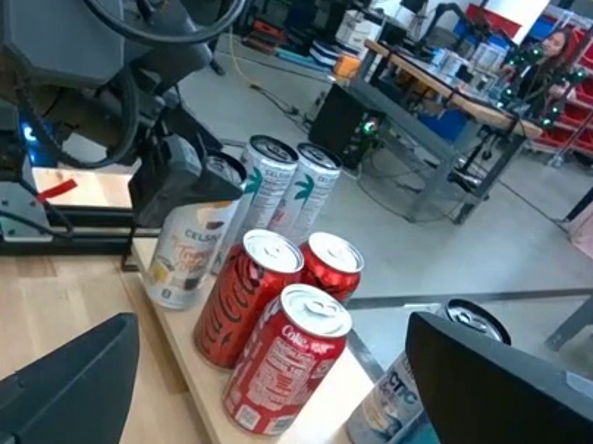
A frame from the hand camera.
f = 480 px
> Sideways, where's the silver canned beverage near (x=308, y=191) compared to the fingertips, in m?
Roughly 0.063 meters to the right for the silver canned beverage near (x=308, y=191).
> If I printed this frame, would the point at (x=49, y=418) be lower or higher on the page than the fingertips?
In the frame, the point at (x=49, y=418) appears lower than the fingertips.
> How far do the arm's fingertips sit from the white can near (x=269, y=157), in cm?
About 37.6 centimeters from the white can near (x=269, y=157).
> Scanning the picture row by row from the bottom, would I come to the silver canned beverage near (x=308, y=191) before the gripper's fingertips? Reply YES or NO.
NO.
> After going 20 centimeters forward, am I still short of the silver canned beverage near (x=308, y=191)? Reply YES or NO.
YES
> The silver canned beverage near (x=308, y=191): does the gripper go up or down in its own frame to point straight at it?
In the end effector's frame, the vertical direction toward the silver canned beverage near (x=308, y=191) is down.
